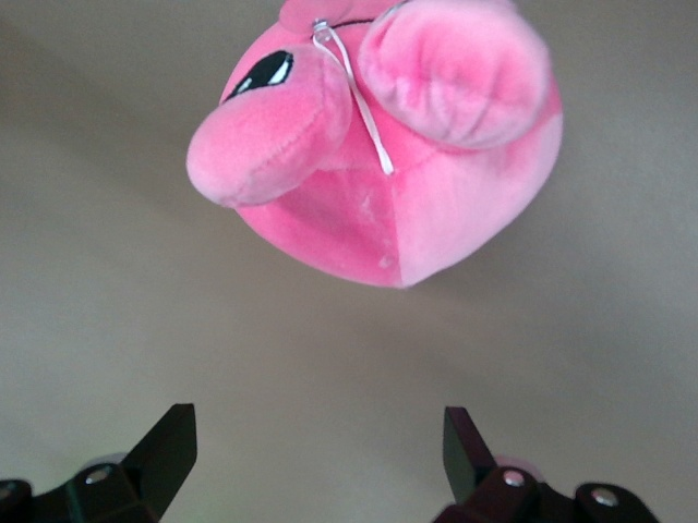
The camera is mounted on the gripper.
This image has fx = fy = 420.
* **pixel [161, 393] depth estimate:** 428 mm
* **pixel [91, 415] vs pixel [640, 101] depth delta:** 196 mm
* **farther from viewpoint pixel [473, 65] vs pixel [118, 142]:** pixel [118, 142]
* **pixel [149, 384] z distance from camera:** 426 mm
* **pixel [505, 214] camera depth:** 201 mm
